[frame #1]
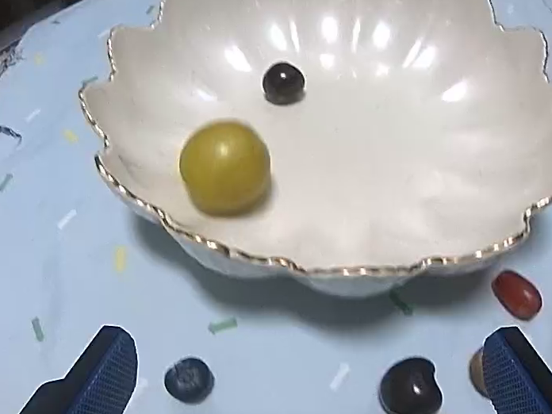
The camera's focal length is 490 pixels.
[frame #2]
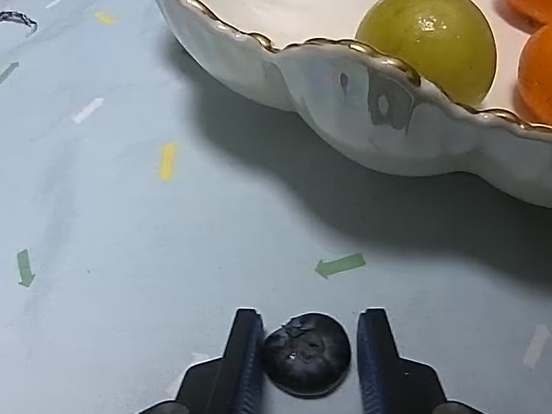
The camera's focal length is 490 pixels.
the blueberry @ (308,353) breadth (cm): 2.2
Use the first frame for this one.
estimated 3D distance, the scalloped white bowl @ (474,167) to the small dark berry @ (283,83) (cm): 13.4
